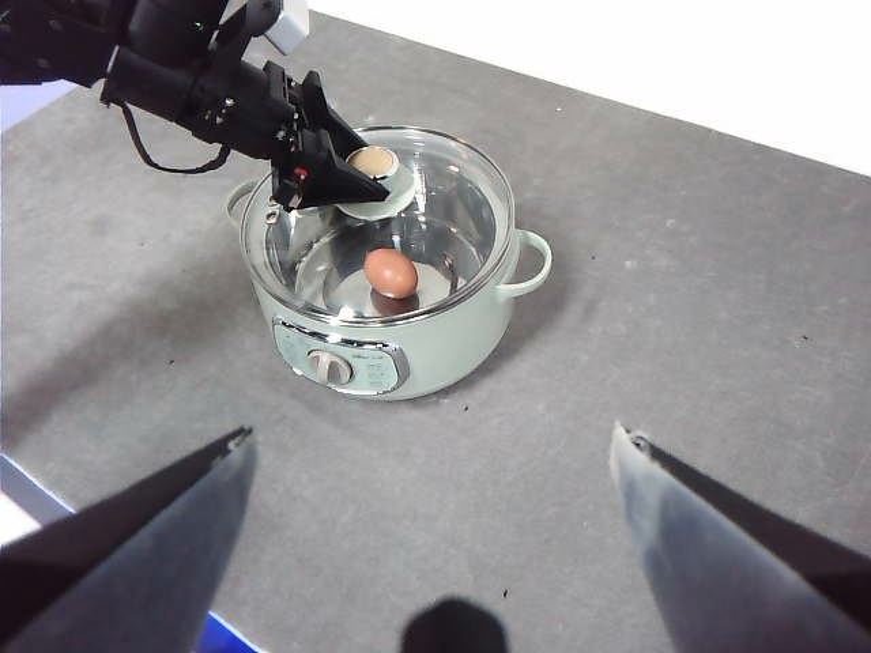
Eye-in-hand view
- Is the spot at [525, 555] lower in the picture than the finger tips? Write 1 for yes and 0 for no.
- 1
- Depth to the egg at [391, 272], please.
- About 562 mm
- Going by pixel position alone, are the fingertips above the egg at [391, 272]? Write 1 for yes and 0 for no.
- 0
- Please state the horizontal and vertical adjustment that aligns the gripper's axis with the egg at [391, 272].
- 49 mm left and 86 mm down
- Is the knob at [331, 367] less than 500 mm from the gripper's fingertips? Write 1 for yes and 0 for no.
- 1
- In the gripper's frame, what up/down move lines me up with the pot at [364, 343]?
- 118 mm down
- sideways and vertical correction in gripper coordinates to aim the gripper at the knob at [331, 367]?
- 93 mm left and 142 mm down
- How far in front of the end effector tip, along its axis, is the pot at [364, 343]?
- About 333 mm
